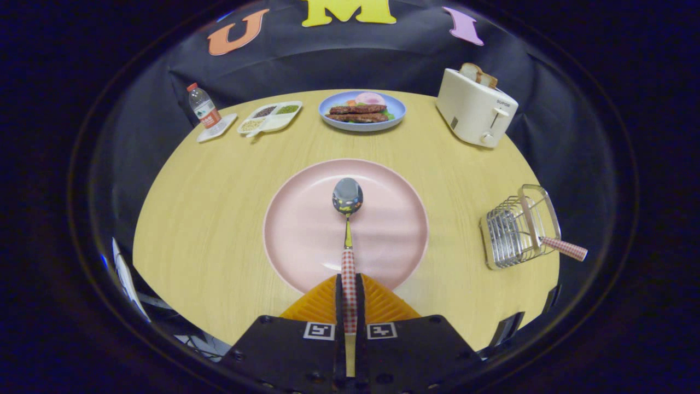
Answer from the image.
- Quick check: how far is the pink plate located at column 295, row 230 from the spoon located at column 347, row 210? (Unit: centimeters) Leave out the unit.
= 7.4
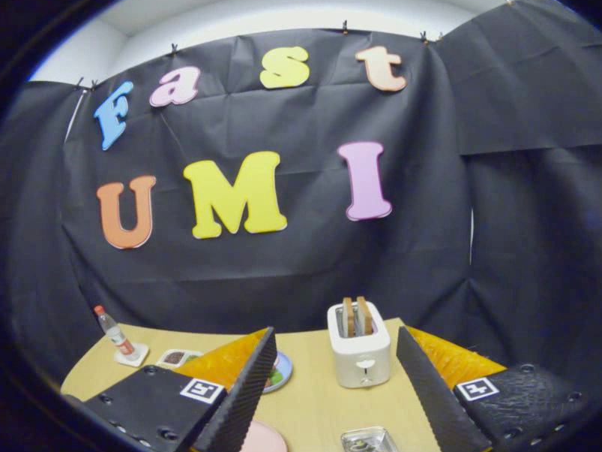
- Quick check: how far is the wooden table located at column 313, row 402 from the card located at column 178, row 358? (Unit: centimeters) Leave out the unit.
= 40.0
